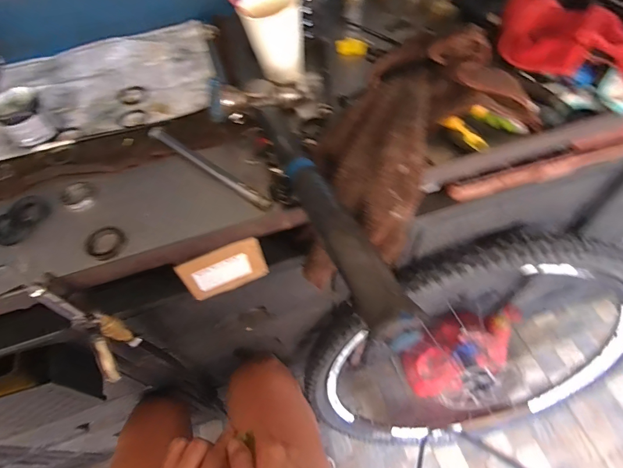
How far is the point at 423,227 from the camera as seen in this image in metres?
0.517

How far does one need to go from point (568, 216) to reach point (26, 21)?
0.916 metres

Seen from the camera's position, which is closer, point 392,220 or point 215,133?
point 392,220

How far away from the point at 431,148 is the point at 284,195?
0.180 meters

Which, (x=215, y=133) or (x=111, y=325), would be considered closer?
(x=111, y=325)

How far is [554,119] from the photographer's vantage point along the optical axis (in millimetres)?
390

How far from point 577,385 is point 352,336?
63.2 cm

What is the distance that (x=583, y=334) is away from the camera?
1.133 metres

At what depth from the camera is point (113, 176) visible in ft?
1.346

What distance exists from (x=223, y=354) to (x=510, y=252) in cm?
52.4

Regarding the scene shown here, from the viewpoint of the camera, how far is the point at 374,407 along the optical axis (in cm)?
112.8

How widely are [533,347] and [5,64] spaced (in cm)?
141.8

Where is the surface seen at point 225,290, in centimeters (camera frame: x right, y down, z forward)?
(-10.5, 6.8, 44.1)

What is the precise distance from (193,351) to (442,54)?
580 millimetres

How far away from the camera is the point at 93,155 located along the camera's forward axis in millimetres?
423

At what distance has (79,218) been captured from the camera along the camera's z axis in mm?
371

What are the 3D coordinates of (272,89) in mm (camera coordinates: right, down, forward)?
(-47, -174, 430)

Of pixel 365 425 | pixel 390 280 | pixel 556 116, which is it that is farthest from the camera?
pixel 365 425

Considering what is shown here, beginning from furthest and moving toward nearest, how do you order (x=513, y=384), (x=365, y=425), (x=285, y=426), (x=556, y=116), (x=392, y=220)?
(x=513, y=384), (x=365, y=425), (x=285, y=426), (x=556, y=116), (x=392, y=220)

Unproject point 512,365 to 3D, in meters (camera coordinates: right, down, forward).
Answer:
(0.580, 0.379, 1.062)

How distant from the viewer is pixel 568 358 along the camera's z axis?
107.5 cm

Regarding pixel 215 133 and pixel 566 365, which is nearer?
pixel 215 133

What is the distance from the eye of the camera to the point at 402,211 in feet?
1.127
